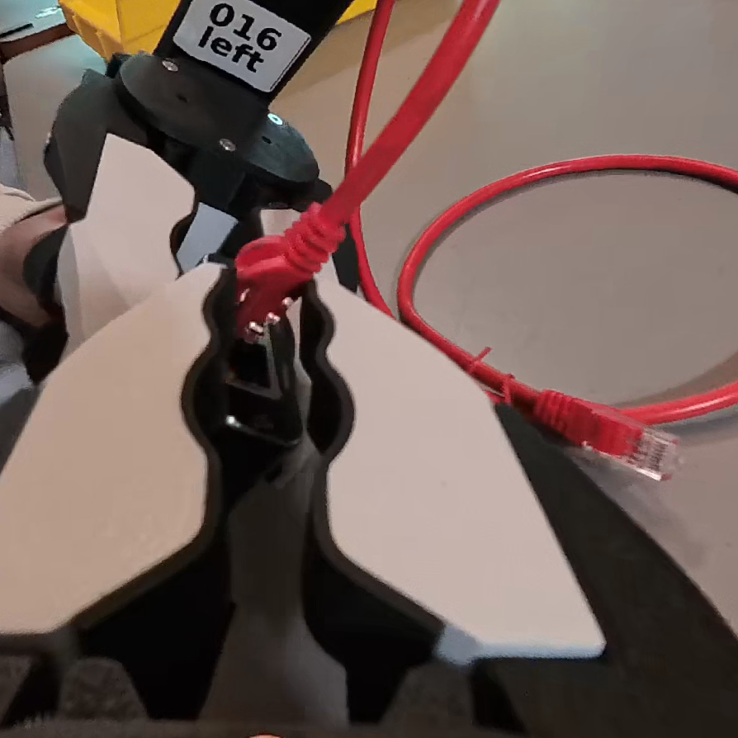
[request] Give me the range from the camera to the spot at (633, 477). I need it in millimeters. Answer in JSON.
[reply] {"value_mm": 206}
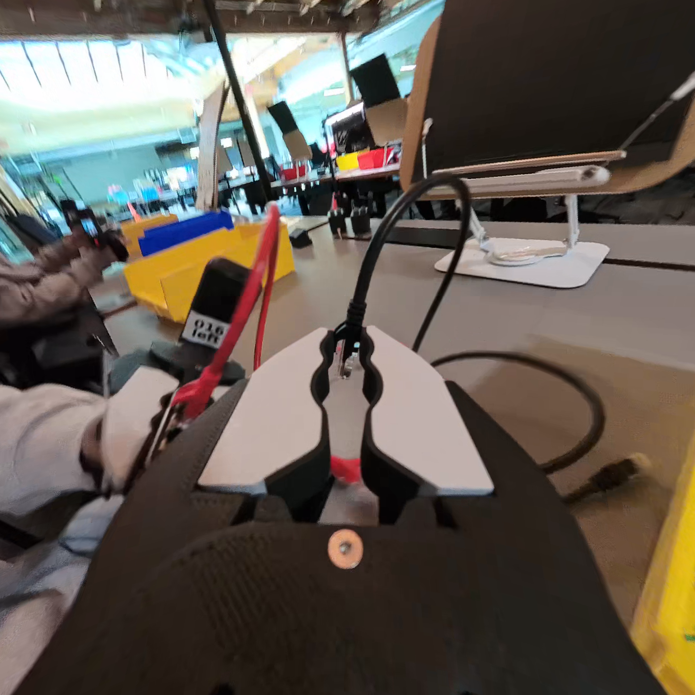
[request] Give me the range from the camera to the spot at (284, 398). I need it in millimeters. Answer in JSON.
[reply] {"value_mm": 88}
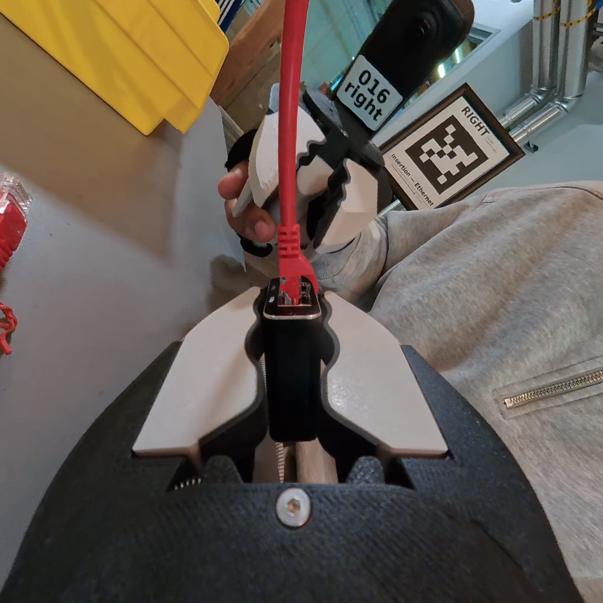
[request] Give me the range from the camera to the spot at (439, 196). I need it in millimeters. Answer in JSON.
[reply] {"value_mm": 770}
